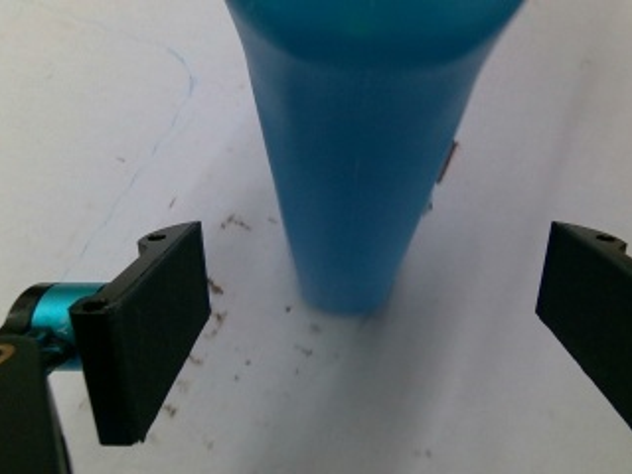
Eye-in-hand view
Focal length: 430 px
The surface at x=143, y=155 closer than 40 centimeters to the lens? Yep
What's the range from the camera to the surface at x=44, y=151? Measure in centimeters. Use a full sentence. Relative to the camera, the surface at x=44, y=151 sits at a depth of 23.0 centimeters.
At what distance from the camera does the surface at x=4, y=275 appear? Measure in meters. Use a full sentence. Along the camera's viewing axis, the surface at x=4, y=275 is 0.206 meters out.
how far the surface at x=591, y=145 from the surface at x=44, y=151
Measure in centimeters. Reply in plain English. Straight-line distance, the surface at x=591, y=145 to the surface at x=44, y=151: 29.2 centimeters.
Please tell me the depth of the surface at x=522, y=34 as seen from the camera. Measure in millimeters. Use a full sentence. The surface at x=522, y=34 appears at a camera distance of 253 millimeters.
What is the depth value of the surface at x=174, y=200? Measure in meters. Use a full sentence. The surface at x=174, y=200 lies at roughly 0.218 meters from the camera.
